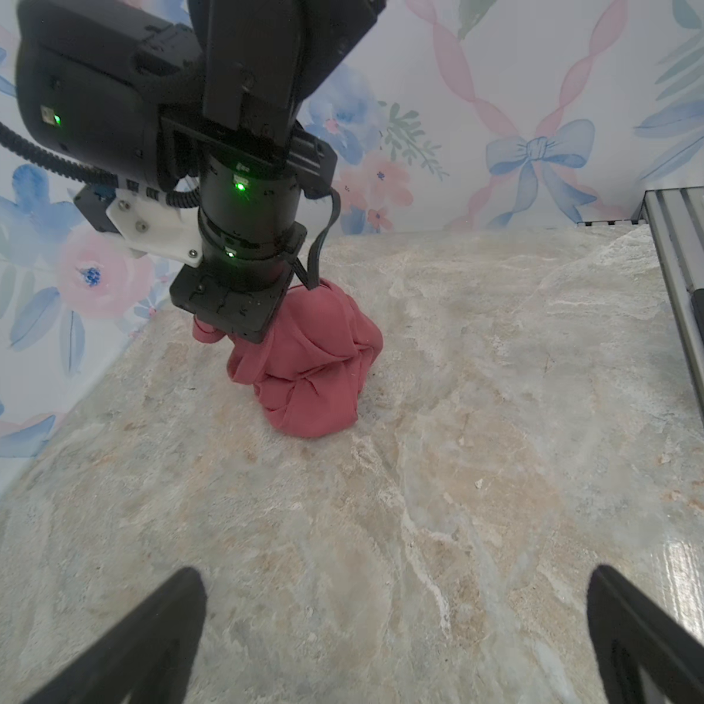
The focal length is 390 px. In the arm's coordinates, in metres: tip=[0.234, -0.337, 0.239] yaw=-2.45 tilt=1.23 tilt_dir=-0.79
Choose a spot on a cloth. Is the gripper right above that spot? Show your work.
Cloth: pixel (305, 370)
Spot straight below the gripper: (473, 694)
Gap right in the picture ≈ -0.123 m
Gap up in the picture ≈ 0.226 m
Picture right, in the arm's axes = (cos(yaw), sin(yaw)) = (cos(-2.45), sin(-2.45)) = (-0.770, -0.638)
Picture up, in the arm's axes = (-sin(yaw), cos(yaw)) = (0.638, -0.770)
Move = gap right × picture right + gap up × picture up = -0.123 × (-0.770, -0.638) + 0.226 × (0.638, -0.770) = (0.239, -0.096) m
New position = tip + move = (0.234, -0.337) + (0.239, -0.096) = (0.473, -0.433) m
Length of the move = √(0.239² + (-0.096)²) = 0.258 m
Lined up (within 0.02 m)? 0.258 ≥ 0.02, so no
